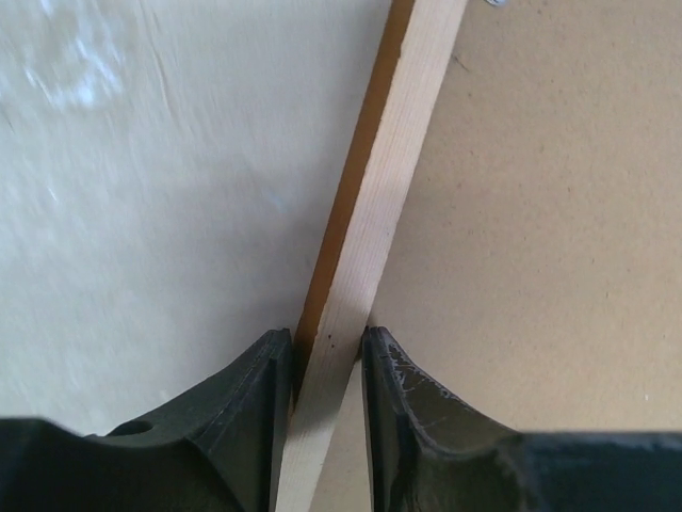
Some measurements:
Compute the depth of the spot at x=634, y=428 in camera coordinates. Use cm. 19.9 centimeters
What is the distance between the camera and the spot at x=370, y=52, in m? 0.138 meters
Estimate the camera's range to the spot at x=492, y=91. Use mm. 146 millimeters
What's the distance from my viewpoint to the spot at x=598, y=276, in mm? 174 millimeters
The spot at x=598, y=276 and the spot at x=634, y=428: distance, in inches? 3.1 inches
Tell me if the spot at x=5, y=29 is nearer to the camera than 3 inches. No
